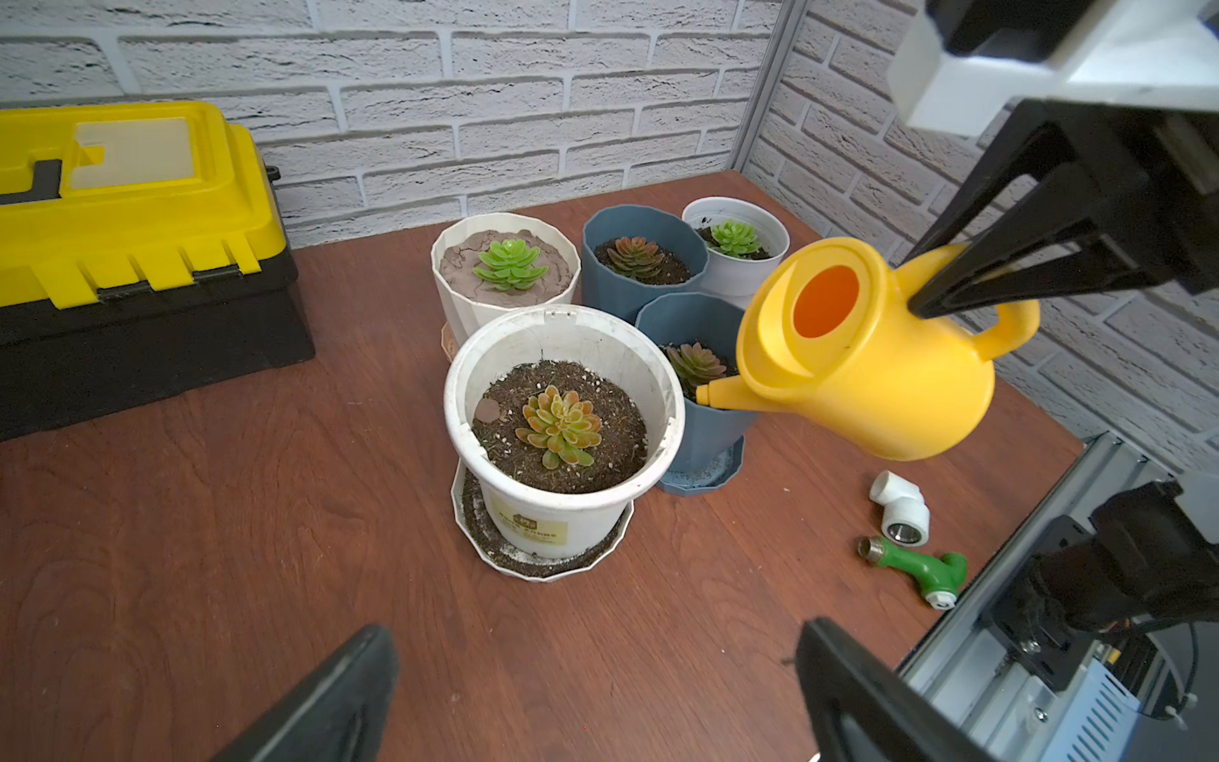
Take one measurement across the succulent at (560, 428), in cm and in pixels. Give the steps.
Real size ≈ 5.8 cm
Edges: (547, 468), (573, 390)
Size in the image = √((573 − 547)² + (468 − 390)²) = 82 px
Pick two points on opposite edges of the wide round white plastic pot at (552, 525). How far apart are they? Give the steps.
Real size ≈ 16.0 cm
Edges: (472, 471), (670, 365)
Size in the image = √((670 − 472)² + (471 − 365)²) = 225 px
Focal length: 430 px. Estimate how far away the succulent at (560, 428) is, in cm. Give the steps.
Distance = focal length × real size ÷ size in the image = 430 × 5.8 ÷ 82 = 30.4 cm
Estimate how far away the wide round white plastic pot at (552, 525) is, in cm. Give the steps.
Distance = focal length × real size ÷ size in the image = 430 × 16.0 ÷ 225 = 30.6 cm
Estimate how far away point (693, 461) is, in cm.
40.0
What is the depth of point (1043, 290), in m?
0.179
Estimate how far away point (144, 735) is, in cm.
26.7
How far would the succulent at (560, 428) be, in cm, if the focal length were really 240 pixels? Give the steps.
Distance = focal length × real size ÷ size in the image = 240 × 5.8 ÷ 82 = 17.0 cm
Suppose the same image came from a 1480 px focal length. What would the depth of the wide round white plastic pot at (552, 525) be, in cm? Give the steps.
Distance = focal length × real size ÷ size in the image = 1480 × 16.0 ÷ 225 = 105.2 cm
